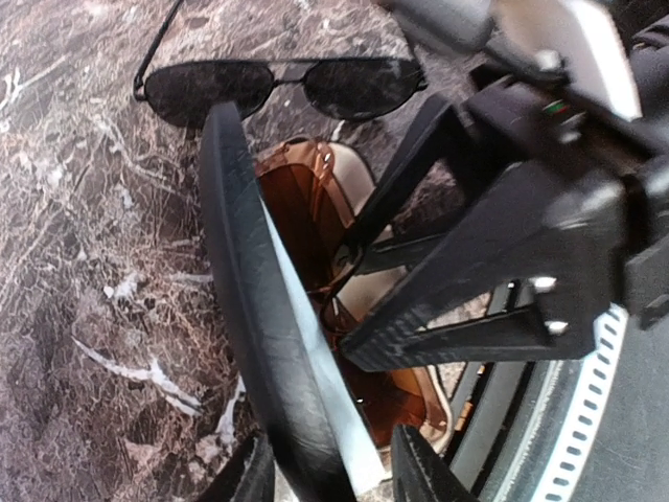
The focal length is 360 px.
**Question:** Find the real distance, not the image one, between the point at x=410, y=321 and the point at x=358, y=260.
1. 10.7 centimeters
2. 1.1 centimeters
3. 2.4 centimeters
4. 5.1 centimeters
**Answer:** 4

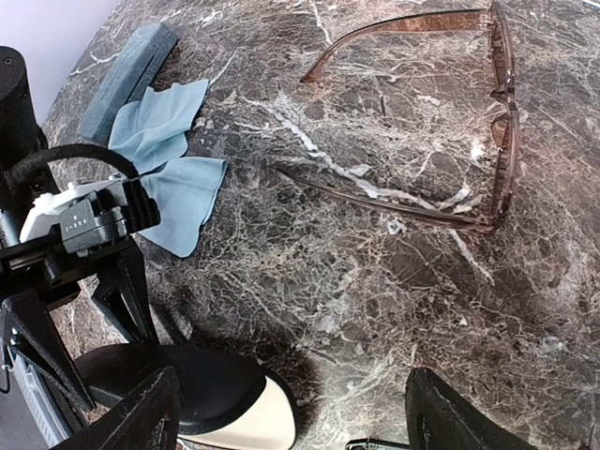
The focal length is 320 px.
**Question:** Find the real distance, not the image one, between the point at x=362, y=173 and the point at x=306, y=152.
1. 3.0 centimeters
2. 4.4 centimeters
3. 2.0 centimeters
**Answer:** 2

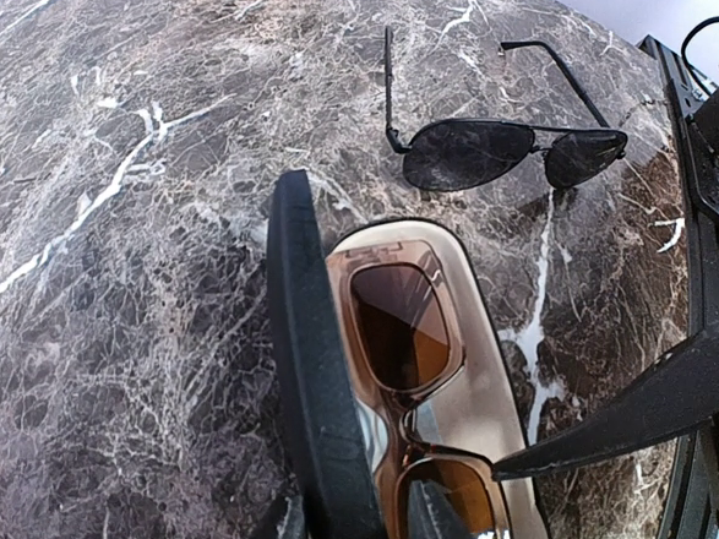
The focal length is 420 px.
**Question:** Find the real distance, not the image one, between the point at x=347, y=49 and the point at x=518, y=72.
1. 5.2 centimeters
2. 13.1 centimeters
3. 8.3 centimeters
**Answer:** 2

